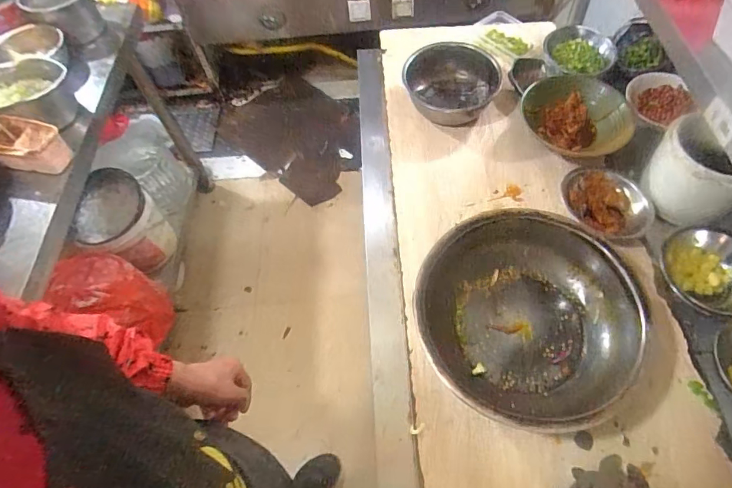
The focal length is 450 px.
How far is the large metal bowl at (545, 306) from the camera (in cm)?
70.5
